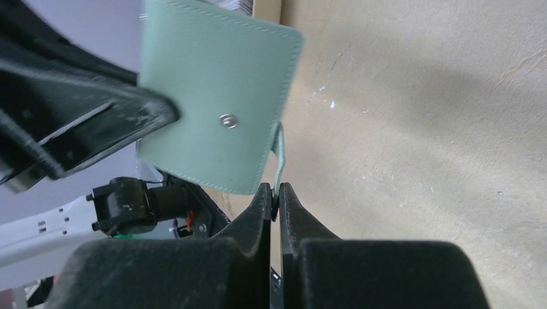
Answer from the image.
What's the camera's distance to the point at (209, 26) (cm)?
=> About 12.4 cm from the camera.
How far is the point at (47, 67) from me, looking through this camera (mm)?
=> I'd estimate 140 mm.
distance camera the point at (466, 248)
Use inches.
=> It's 8.0 in away.
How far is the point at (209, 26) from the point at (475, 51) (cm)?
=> It's about 17.7 cm.
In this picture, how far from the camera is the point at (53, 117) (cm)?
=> About 15.4 cm.
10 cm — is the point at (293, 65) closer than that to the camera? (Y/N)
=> N
